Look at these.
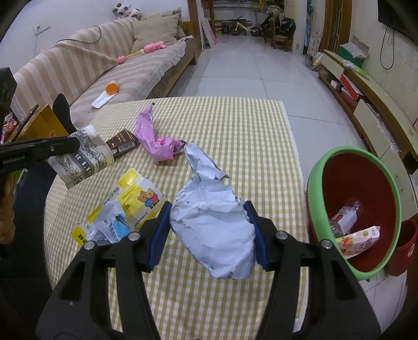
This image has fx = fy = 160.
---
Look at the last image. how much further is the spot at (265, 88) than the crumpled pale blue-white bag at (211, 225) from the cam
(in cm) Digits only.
115
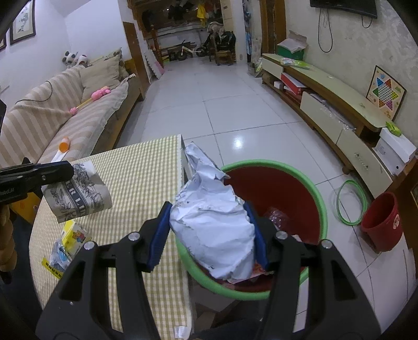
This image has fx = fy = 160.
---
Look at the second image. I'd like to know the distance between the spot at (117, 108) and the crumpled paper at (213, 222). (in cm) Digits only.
128
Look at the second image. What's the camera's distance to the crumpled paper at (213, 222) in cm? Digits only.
9
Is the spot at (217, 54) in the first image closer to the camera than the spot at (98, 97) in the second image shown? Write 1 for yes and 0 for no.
0
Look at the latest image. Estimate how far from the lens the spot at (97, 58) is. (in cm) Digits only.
133
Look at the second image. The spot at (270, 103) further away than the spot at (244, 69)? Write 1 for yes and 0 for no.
0
